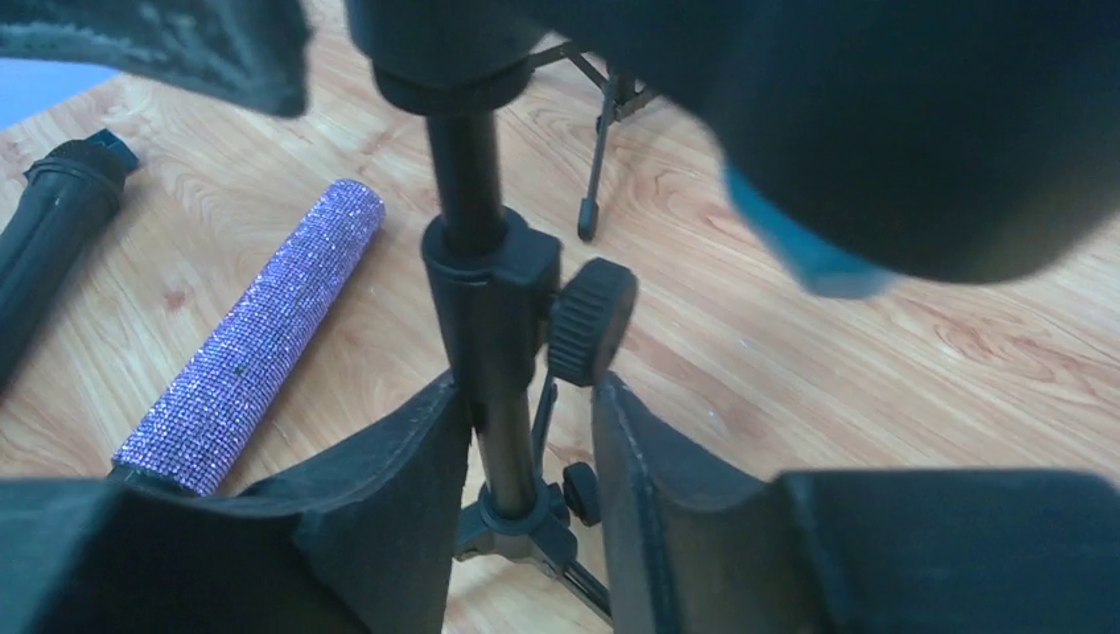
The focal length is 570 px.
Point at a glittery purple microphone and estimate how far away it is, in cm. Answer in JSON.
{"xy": [176, 456], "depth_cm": 22.8}
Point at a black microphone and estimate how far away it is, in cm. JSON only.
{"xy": [68, 208], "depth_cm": 36.0}
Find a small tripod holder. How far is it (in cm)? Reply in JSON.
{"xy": [624, 99], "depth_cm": 36.1}
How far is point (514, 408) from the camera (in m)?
0.13
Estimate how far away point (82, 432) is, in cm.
28.9
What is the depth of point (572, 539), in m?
0.18
